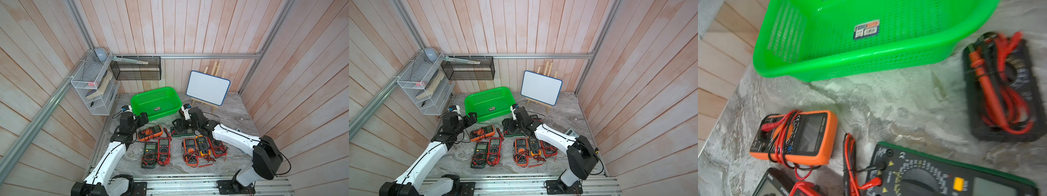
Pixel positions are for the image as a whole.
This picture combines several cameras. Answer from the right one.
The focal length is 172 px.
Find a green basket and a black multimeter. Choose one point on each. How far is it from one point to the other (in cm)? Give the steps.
Green basket: at (970, 29), depth ≈ 17.2 cm
Black multimeter: at (1004, 88), depth ≈ 18.9 cm
Difference across the image ≈ 7.3 cm
Depth difference = 18.9 - 17.2 = 1.7 cm
Distance = sqrt(difference across the image^2 + depth difference^2) = sqrt(7.3^2 + 1.7^2) = 7.5 cm
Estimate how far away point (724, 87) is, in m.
0.532
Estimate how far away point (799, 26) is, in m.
0.399
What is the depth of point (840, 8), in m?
0.418
